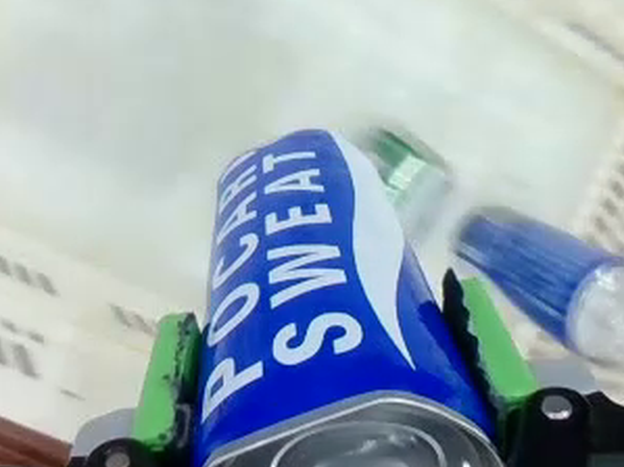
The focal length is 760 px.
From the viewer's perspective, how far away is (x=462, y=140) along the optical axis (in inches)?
17.15

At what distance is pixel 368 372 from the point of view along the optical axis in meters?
0.110

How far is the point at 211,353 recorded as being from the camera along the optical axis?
131 millimetres

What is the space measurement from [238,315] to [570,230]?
368 millimetres

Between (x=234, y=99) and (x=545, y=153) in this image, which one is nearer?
(x=234, y=99)

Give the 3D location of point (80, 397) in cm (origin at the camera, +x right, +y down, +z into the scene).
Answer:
(-8.3, 6.1, 26.4)

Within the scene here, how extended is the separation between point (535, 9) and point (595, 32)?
3.6 cm

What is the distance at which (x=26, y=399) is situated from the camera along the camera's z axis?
24.0 centimetres

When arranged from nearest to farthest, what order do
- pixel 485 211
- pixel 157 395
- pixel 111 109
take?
pixel 157 395 < pixel 111 109 < pixel 485 211

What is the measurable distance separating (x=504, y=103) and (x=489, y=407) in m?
0.346

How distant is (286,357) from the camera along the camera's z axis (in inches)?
4.56

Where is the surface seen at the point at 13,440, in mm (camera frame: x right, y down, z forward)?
(-90, 65, 213)

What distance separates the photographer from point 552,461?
97 mm

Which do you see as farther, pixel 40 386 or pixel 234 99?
pixel 234 99

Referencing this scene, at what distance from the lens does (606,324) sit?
33.8cm

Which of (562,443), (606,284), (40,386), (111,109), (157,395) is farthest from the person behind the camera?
(111,109)

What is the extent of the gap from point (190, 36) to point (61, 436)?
0.761ft

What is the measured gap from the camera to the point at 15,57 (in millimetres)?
366

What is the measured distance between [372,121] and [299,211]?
27.4 centimetres

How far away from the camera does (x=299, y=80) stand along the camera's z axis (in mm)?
405

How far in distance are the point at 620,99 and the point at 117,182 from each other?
0.310 meters

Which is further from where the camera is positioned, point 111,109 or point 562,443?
point 111,109

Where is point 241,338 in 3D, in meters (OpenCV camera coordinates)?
(-0.012, 0.018, 0.126)
